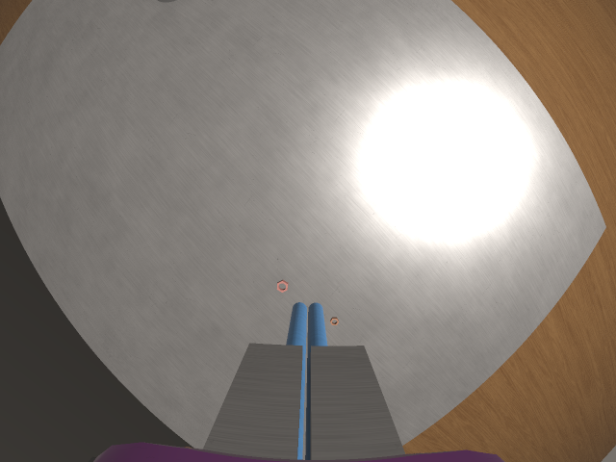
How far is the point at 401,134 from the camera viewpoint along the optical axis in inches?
13.19

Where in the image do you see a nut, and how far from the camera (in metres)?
(279, 288), 0.351 metres

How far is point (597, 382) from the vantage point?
1309 millimetres

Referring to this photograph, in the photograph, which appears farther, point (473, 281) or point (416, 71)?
point (473, 281)

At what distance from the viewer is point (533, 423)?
4.392 feet

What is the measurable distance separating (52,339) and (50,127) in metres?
0.432

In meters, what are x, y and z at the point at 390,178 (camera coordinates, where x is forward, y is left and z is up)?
(0.340, -0.099, 0.063)

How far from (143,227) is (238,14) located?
32.1 cm

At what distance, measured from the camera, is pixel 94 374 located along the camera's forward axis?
0.470 m

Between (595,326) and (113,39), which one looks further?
(595,326)

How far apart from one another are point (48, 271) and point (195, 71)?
41.2cm

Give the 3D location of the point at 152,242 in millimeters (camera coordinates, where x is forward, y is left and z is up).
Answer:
(354, 207, -15)

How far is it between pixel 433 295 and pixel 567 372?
6.837ft

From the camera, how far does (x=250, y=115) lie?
0.337m

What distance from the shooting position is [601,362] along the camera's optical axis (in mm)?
1291

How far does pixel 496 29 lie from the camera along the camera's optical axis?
112.0 cm

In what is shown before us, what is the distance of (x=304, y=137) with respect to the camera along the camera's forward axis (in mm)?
338
